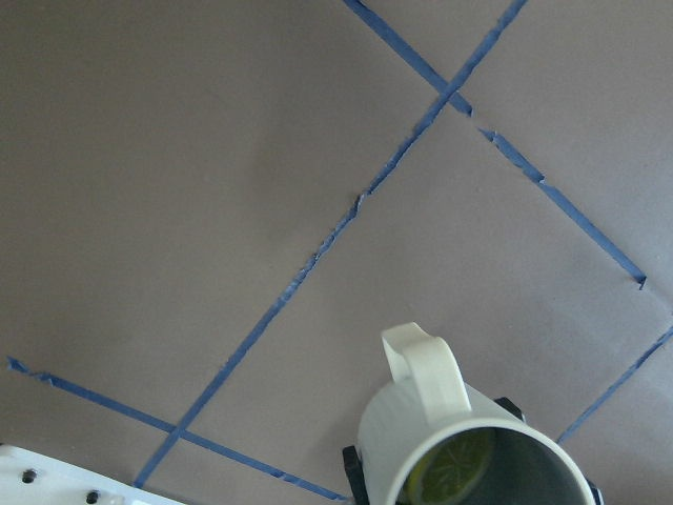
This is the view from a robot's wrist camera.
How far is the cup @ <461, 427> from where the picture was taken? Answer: About 20.2 cm.
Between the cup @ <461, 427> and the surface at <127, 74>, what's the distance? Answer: About 31.5 cm.
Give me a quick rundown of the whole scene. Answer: The camera looks at a grayish-brown surface crossed by strips of worn blue tape. A white mug sits at the bottom with dark gripper parts at its sides and something yellow-green inside. A white strip with dark holes shows in the lower left corner.
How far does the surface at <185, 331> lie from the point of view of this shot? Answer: About 43.2 cm.
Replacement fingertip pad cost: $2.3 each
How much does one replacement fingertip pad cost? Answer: $2.3
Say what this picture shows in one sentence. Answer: A white mug with something yellow-green inside is at the bottom of the view, over a plain grayish-brown surface marked with blue tape lines.
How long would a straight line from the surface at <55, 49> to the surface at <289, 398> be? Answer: About 35.1 cm.
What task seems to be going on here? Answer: Holding or moving a mug
